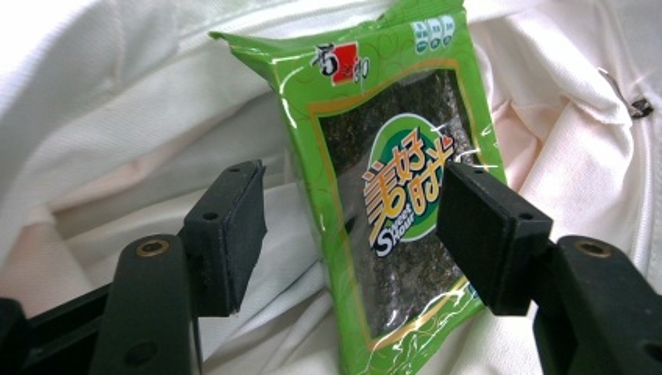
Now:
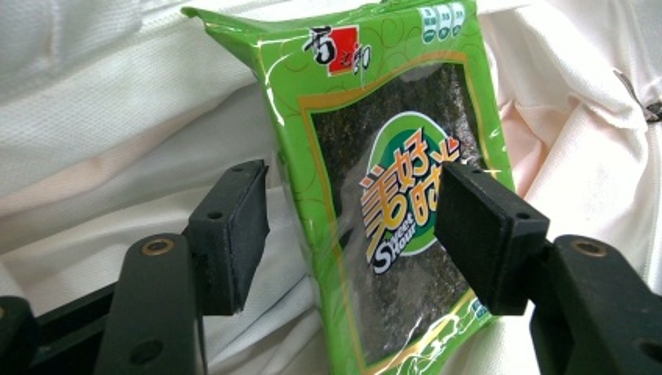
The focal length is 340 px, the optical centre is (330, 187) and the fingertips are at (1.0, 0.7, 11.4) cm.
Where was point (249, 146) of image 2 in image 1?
[264, 146]
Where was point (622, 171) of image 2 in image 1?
[609, 164]
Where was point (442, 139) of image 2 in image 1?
[437, 137]
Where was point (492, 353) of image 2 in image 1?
[489, 331]
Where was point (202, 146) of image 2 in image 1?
[223, 147]
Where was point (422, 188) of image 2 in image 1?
[419, 181]
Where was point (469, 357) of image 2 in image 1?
[468, 336]
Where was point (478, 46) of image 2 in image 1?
[469, 52]
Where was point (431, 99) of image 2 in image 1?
[426, 101]
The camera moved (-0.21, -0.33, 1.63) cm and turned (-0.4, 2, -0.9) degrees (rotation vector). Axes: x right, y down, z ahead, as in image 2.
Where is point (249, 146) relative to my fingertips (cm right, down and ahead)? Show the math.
Match in image 1: (264, 146)
Lens distortion: small
With the camera's turn undone = (264, 146) rotated by (0.4, -2, 0.9) degrees = (252, 142)
Disparity in y = 142 - 146 = -4 px, too small to triangulate
Estimated depth ~ 15.0 cm
Right of the camera = (x - centre x) * depth / focal length = (249 - 330) * 15.0 / 340 = -3.6 cm
Down from the camera = (y - centre y) * depth / focal length = (146 - 187) * 15.0 / 340 = -1.8 cm
From the fingertips = (right, down, depth) - fingertips = (-3.6, -1.8, 15.0) - (1.0, 0.7, 11.4) = (-4.6, -2.5, 3.6) cm
Between the fingers? no
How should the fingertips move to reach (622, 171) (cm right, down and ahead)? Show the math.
Match in image 1: (609, 164)
Lens distortion: small
With the camera's turn undone = (609, 164) rotated by (0.4, -2, 0.9) degrees = (590, 166)
Disparity in x = 590 - 622 = -32 px
Pixels from centre = 590 - 330 = 260 px
Depth = (focal length * move right - pixels from centre * move ahead) / disparity = (340 * (-0.21) - 260 * 1.63) / (-32) = (-71.4 - 423.8) / (-32) = -495.2 / (-32) = 15.5 cm
Right of the camera = (x - centre x) * depth / focal length = (622 - 330) * 15.5 / 340 = 13.3 cm
Down from the camera = (y - centre y) * depth / focal length = (171 - 187) * 15.5 / 340 = -0.7 cm
From the fingertips = (right, down, depth) - fingertips = (13.3, -0.7, 15.5) - (1.0, 0.7, 11.4) = (12.3, -1.4, 4.1) cm
Between the fingers? no
